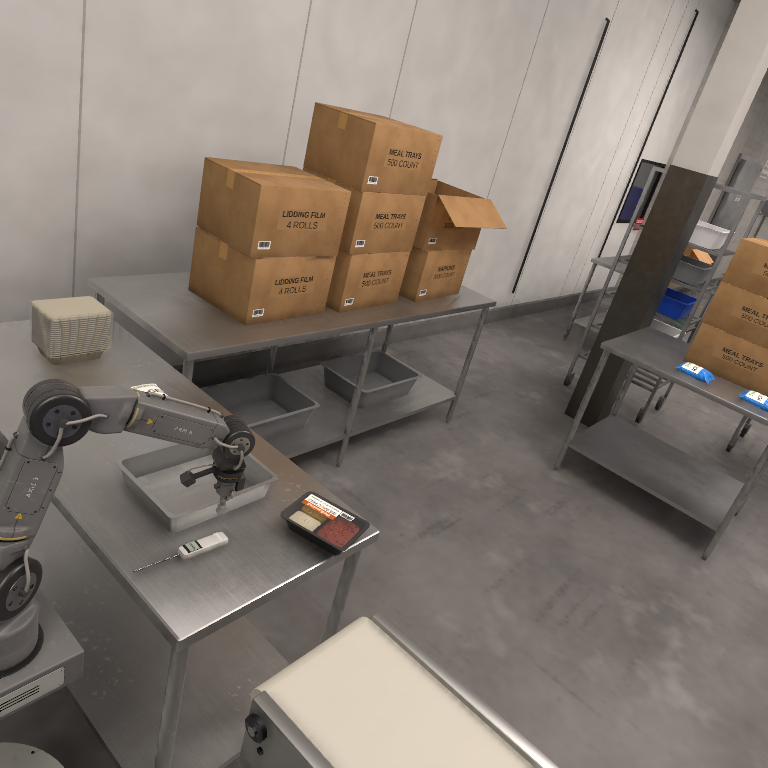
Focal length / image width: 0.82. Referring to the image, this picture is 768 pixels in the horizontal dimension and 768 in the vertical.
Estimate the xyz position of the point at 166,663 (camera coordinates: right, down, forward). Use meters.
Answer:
(-0.666, 0.856, 1.952)

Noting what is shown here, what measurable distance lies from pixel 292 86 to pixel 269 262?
4.757 ft

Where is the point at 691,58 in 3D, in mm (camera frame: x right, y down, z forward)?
(3528, -3735, 7316)

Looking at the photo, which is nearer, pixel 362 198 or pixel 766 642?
pixel 362 198

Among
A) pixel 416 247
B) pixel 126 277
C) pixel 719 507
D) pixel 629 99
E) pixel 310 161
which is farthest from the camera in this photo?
pixel 629 99

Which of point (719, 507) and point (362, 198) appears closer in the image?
point (362, 198)

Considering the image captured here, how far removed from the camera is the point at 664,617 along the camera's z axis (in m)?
3.08

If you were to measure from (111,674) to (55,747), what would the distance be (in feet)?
0.87

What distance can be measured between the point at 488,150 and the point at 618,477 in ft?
9.10

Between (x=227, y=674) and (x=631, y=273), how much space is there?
145.47 inches

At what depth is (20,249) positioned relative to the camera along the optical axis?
283.8cm

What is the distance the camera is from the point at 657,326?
5.31 meters

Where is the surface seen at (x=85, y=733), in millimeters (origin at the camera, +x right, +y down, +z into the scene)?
(-901, 1055, 1925)

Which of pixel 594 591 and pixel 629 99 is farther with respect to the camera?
pixel 629 99

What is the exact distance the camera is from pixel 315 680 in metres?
1.23

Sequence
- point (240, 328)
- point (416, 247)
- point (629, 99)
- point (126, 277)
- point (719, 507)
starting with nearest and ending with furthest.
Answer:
1. point (240, 328)
2. point (126, 277)
3. point (416, 247)
4. point (719, 507)
5. point (629, 99)

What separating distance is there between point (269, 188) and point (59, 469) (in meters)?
1.60

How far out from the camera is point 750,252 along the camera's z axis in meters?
3.48

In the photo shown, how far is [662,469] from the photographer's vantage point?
3997 mm

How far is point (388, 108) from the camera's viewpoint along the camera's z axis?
13.505 feet

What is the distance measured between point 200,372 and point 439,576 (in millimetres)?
1944

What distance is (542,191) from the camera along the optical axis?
6.16 m

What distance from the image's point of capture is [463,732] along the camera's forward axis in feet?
3.98
